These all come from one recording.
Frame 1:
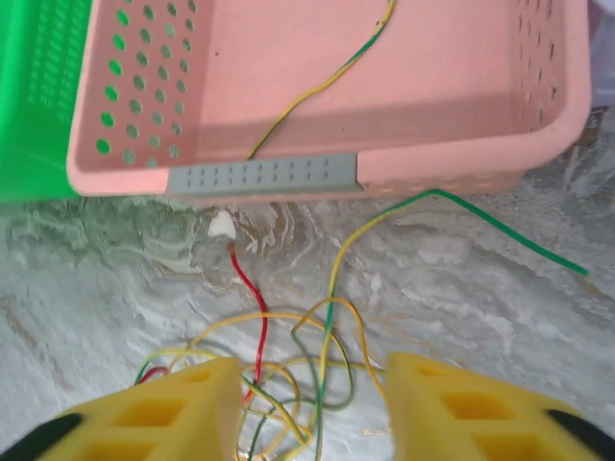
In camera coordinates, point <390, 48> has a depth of 8.4 inches.
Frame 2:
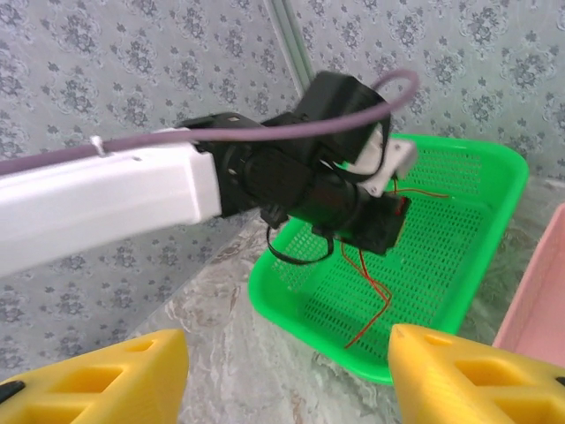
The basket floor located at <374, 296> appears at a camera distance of 19.4 inches.
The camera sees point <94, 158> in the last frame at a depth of 8.3 inches.
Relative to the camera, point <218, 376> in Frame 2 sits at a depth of 19.7 inches.
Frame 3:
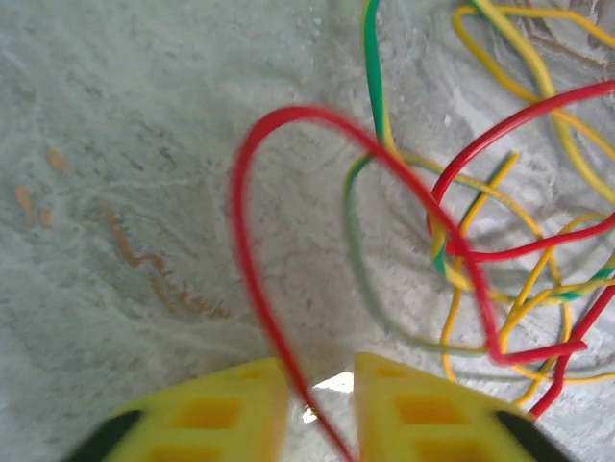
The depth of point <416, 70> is 3.6 inches.
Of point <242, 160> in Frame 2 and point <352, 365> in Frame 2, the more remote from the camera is point <352, 365> in Frame 2.
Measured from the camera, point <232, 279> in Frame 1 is 9.1 inches away.
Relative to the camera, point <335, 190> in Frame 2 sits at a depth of 11.9 inches.
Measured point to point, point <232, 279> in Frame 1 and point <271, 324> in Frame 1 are 1.5 inches apart.
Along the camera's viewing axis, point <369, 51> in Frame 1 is 8.6 inches out.
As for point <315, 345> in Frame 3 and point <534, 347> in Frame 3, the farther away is point <534, 347> in Frame 3.
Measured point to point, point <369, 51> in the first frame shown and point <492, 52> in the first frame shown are 2.6 inches apart.
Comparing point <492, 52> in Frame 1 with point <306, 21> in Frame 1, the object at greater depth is point <306, 21> in Frame 1.
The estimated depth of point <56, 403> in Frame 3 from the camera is 3.0 inches.
